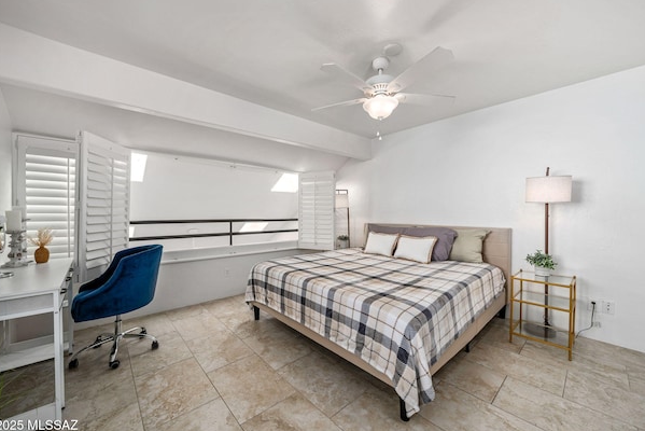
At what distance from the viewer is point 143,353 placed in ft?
7.81

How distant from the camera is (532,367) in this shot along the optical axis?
209 centimetres

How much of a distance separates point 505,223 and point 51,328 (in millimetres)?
5048

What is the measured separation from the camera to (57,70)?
2.01m

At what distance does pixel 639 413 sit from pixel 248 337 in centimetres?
293

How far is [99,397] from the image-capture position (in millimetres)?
1838

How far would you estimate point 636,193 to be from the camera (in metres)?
2.28

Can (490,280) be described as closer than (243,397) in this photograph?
No

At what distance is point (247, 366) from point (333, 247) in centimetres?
237

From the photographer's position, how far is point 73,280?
247cm

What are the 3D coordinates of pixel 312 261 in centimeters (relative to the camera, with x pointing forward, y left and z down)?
(310, 11, 54)

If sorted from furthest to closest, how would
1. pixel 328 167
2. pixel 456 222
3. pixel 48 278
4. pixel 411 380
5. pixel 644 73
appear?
pixel 328 167 > pixel 456 222 > pixel 644 73 > pixel 48 278 > pixel 411 380

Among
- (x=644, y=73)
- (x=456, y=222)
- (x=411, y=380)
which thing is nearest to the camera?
(x=411, y=380)

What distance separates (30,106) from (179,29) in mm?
1749

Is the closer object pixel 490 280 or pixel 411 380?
pixel 411 380

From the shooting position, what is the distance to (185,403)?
1775 mm

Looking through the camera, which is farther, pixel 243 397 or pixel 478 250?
pixel 478 250

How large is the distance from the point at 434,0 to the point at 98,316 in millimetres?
3295

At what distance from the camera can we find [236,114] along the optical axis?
9.61 feet

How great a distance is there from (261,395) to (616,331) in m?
3.21

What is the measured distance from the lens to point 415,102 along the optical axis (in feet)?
7.11

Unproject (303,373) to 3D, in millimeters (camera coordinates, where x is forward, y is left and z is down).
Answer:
(2083, 149, 1246)

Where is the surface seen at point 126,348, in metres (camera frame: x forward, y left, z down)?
(2.47, 1.80, 1.23)
